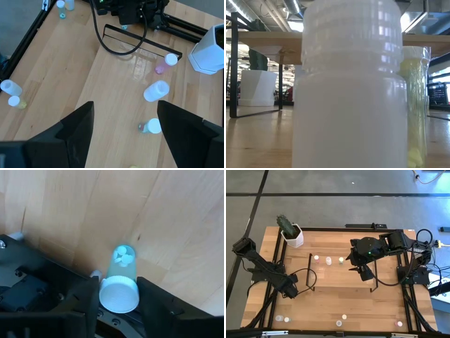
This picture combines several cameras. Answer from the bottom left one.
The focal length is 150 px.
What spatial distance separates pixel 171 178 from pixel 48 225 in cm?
12.4

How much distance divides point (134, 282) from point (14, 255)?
13.6cm

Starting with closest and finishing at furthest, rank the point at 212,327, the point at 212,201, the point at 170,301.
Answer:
the point at 212,327, the point at 170,301, the point at 212,201

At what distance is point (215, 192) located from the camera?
0.111 metres

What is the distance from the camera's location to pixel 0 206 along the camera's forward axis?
0.165 meters

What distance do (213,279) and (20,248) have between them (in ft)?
0.624

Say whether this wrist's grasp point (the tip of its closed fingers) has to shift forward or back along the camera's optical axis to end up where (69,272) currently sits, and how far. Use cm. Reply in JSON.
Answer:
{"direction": "forward", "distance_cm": 3.9}

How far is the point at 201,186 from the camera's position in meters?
0.111

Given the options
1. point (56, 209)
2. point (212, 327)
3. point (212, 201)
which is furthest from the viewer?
point (56, 209)

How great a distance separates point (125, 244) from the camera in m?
0.147

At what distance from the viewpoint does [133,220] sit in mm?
135

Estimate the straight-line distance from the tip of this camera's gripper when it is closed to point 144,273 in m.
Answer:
0.055

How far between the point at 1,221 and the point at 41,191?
7.4 cm

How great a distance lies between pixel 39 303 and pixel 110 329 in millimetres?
100

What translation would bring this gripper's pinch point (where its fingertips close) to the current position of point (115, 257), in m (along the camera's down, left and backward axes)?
(-0.017, 0.001, -0.020)

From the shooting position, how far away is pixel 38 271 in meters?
0.158

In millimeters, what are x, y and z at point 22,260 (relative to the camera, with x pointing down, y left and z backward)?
(7, 97, -157)

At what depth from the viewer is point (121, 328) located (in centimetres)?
16.1

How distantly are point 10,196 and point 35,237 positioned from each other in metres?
0.048

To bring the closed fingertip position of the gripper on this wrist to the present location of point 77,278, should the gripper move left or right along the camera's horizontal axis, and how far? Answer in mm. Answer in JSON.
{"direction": "left", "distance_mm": 39}

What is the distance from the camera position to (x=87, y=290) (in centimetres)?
7.6

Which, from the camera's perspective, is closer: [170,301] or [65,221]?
[170,301]

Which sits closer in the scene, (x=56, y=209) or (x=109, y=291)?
(x=109, y=291)

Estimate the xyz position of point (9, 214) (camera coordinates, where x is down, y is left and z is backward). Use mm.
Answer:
(-46, 118, -166)

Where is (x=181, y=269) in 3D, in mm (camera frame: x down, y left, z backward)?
(15, -65, -145)

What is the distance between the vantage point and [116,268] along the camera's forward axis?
10.7 centimetres
